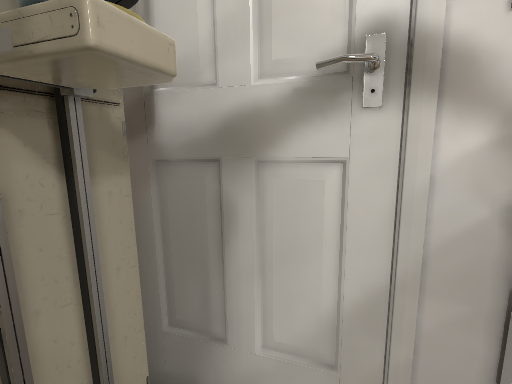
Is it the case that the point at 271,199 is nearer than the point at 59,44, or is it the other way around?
the point at 59,44

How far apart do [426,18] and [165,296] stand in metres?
1.005

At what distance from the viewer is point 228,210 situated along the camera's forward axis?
78.9cm

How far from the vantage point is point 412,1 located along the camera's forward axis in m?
0.569

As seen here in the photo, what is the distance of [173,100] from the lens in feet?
2.582

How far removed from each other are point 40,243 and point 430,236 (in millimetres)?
757

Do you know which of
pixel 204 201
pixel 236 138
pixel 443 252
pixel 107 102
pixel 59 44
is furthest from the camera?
pixel 204 201

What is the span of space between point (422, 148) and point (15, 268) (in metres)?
0.763

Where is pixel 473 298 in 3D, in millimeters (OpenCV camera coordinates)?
(474, 232, 618)

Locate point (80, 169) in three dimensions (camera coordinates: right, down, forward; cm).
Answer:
(-30.8, -4.0, 49.8)

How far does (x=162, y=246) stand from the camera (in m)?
0.903

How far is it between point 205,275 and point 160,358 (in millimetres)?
384

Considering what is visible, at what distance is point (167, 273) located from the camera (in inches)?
35.95

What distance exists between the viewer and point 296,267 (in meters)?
0.755

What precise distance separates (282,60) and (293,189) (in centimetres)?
31.2

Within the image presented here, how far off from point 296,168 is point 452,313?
18.97 inches

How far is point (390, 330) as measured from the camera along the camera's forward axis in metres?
0.694

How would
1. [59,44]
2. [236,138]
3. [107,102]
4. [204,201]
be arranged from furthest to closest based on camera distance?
[204,201] > [236,138] > [107,102] > [59,44]

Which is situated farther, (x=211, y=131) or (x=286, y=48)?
(x=211, y=131)

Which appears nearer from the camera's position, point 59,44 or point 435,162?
point 59,44

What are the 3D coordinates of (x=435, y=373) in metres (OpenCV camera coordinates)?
(0.426, 0.431, 0.672)

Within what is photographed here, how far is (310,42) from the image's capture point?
648mm

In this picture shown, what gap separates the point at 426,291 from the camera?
648 millimetres
